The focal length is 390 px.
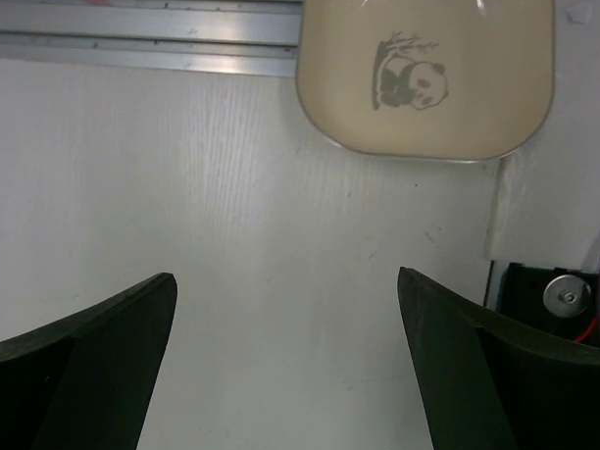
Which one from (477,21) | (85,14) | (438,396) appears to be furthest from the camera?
(85,14)

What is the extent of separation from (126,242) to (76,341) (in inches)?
8.90

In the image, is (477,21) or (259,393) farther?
(259,393)

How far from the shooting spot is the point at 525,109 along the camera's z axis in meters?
0.234

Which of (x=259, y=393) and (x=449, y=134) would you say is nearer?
(x=449, y=134)

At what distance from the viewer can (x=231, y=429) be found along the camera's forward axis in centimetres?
31.0

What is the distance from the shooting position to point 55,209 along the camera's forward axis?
0.296 meters

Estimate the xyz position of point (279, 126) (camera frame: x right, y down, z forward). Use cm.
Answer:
(-1.4, -6.8, 26.8)

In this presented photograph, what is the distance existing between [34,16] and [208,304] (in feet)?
0.806

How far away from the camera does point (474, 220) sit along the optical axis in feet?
0.864

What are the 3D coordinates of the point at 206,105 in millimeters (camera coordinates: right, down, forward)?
(-65, -84, 271)

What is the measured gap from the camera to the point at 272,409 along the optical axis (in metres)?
0.303

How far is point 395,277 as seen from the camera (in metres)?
0.276

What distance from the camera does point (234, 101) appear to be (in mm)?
269

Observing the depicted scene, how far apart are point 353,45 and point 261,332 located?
0.701 ft

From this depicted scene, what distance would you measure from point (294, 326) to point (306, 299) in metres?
0.024

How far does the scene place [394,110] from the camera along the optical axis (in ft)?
0.840

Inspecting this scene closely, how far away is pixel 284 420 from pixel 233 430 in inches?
1.72

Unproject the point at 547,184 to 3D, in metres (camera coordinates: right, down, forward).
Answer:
(0.163, -0.026, 0.253)

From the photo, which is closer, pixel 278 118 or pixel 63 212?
pixel 278 118

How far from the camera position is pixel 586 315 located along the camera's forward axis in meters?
0.267

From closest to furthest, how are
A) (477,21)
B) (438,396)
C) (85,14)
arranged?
(438,396)
(477,21)
(85,14)

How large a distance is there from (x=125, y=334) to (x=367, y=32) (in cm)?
23.3
